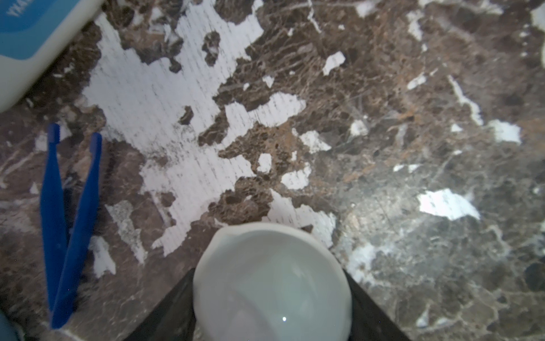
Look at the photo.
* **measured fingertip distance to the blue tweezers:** 11.3cm
